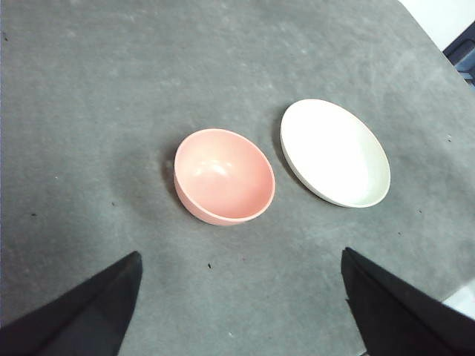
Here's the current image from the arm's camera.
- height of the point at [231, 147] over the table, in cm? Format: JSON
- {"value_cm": 3.8}
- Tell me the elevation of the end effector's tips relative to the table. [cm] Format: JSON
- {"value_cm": 24.2}
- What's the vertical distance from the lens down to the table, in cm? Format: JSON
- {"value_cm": 35.1}
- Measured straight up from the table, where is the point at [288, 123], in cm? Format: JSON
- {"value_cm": 1.6}
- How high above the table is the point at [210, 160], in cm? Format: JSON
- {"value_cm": 1.5}
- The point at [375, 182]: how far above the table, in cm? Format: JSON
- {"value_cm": 1.5}
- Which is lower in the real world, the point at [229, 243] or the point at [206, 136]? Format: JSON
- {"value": "point at [229, 243]"}
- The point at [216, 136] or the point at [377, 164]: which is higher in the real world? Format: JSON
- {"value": "point at [216, 136]"}
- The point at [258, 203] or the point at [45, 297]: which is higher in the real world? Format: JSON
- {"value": "point at [258, 203]"}
